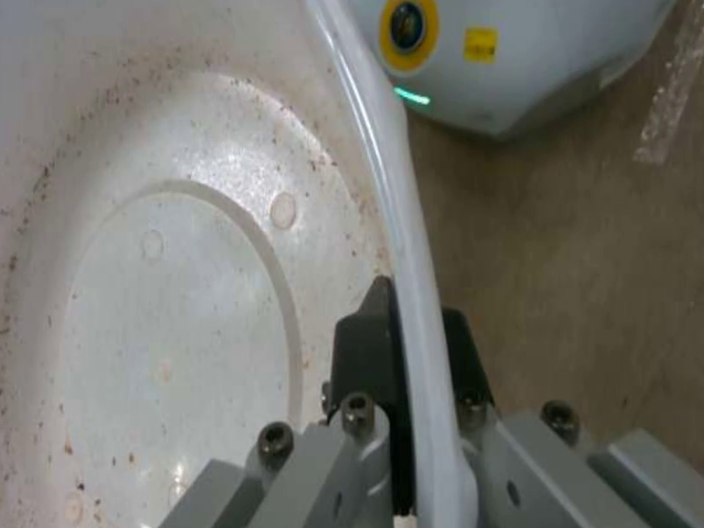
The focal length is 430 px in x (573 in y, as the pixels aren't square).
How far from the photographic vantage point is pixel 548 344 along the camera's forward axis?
0.737 metres

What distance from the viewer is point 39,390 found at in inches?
8.03

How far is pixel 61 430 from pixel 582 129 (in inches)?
29.17

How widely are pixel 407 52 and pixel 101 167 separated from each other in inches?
17.95

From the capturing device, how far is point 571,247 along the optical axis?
71.1 centimetres

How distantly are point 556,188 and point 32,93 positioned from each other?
0.716 m

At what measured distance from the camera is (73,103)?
19.1cm

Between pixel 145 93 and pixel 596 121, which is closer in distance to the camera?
pixel 145 93

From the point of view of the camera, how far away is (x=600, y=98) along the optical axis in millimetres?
671

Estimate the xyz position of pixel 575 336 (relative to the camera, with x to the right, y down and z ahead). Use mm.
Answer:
(381, 92, 720)

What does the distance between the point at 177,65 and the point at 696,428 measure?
33.39 inches

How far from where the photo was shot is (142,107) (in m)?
0.197

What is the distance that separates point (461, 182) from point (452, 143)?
5.5cm

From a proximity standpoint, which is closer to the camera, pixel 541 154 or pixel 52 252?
pixel 52 252

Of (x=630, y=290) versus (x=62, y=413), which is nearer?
(x=62, y=413)

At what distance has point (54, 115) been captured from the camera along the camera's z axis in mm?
191

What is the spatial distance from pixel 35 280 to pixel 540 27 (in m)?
0.532

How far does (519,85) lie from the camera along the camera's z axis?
1.787ft

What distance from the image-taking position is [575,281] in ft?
2.339

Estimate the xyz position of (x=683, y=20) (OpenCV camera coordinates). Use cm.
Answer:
(48.6, -26.8, 61.5)

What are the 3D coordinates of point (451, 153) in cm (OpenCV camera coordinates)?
(18.2, -15.1, 77.5)
